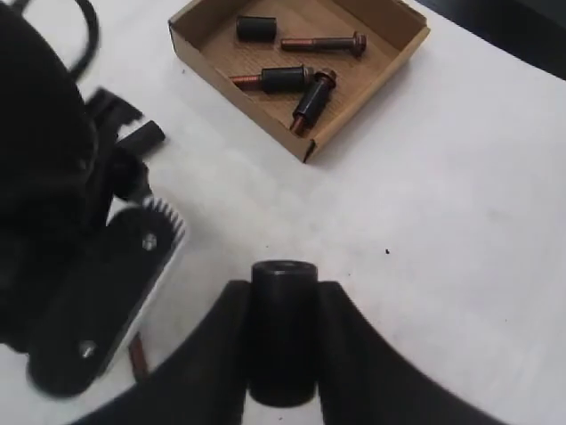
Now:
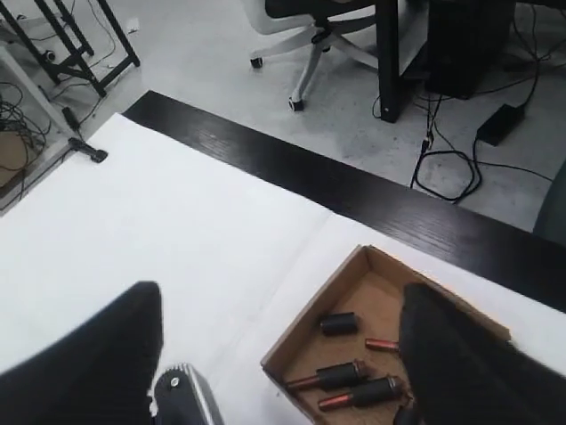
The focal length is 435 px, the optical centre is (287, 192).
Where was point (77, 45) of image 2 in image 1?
out of view
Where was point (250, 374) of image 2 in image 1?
[151, 53]
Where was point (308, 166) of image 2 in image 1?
out of view
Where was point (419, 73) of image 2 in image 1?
out of view
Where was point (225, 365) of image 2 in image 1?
[121, 41]
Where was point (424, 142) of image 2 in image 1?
out of view
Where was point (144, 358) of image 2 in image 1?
on the gripper
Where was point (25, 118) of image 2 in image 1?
out of view
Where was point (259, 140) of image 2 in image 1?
out of view
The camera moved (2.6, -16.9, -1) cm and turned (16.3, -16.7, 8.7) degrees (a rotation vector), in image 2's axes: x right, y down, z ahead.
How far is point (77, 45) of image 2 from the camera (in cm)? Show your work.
In image 1: out of view, so can't triangulate
Depth by eye ≈ 233.0 cm
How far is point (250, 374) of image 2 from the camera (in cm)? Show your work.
In image 1: (151, 53)
Lens distortion: small
With the camera's turn undone = (151, 53) rotated by (-16.3, 16.7, -8.7) degrees = (277, 196)
Parallax in y = 196 − 374 = -178 px
Pixels from centre = 196 − 192 = 4 px
Depth = (focal length × move down − pixels from centre × move ahead) / parallax = (435 × (-16.9) − 4 × (-1)) / (-178) = (-7351.5 − (-4)) / (-178) = -7347.5 / (-178) = 41.3 cm
